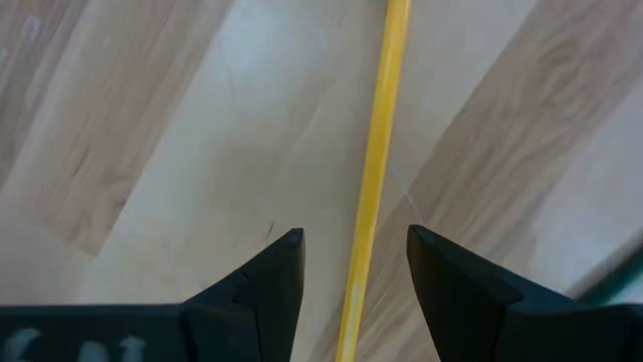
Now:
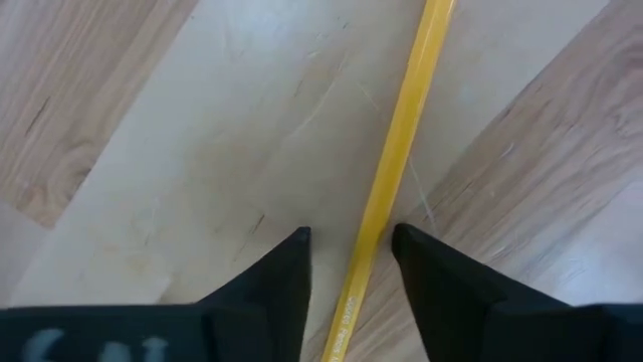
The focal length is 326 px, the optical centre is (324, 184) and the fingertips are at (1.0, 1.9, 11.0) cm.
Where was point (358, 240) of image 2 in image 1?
[356, 234]
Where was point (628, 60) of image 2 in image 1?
[550, 60]
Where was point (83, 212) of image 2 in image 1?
[122, 237]
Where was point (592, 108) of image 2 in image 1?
[530, 100]
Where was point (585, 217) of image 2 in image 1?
[543, 190]
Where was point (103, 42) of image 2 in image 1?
[133, 97]
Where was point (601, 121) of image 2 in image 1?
[540, 109]
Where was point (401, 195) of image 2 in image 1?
[387, 191]
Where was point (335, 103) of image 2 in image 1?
[322, 121]
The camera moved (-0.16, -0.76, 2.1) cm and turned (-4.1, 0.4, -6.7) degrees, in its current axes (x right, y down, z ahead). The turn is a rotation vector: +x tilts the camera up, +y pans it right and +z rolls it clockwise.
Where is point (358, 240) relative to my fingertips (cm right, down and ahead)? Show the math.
Same point in image 1: (356, 234)
Lens distortion: small
Corrected for the turn = (356, 234) rotated by (4.1, -0.4, 6.7) degrees = (349, 214)
Disparity in y = 214 - 240 = -26 px
Pixels from centre = 214 - 184 = 30 px
Depth = (focal length · move down - pixels from centre · move ahead) / disparity = (326 · (-0.76) - 30 · 2.1) / (-26) = (-247.76 - 63) / (-26) = -310.76 / (-26) = 12.0 cm
Right of the camera = (x - centre x) · depth / focal length = (358 - 324) · 12.0 / 326 = 1.3 cm
Down from the camera = (y - centre y) · depth / focal length = (240 - 184) · 12.0 / 326 = 2.1 cm
From the fingertips = (right, down, depth) - fingertips = (1.3, 2.1, 12.0) - (1.0, 1.9, 11.0) = (0.3, 0.2, 1.0) cm
Between the fingers? maybe
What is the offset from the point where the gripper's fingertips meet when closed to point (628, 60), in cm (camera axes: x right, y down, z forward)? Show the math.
Same point in image 1: (550, 60)
Lens distortion: small
Corrected for the turn = (550, 60) rotated by (4.1, -0.4, 6.7) degrees = (567, 61)
Disparity in x = 567 - 628 = -61 px
Pixels from centre = 567 - 324 = 243 px
Depth = (focal length · move right - pixels from centre · move ahead) / disparity = (326 · (-0.16) - 243 · 2.1) / (-61) = (-52.16 - 510.3) / (-61) = -562.46 / (-61) = 9.2 cm
Right of the camera = (x - centre x) · depth / focal length = (628 - 324) · 9.2 / 326 = 8.6 cm
Down from the camera = (y - centre y) · depth / focal length = (60 - 184) · 9.2 / 326 = -3.5 cm
From the fingertips = (right, down, depth) - fingertips = (8.6, -3.5, 9.2) - (1.0, 1.9, 11.0) = (7.6, -5.4, -1.8) cm
Between the fingers? no
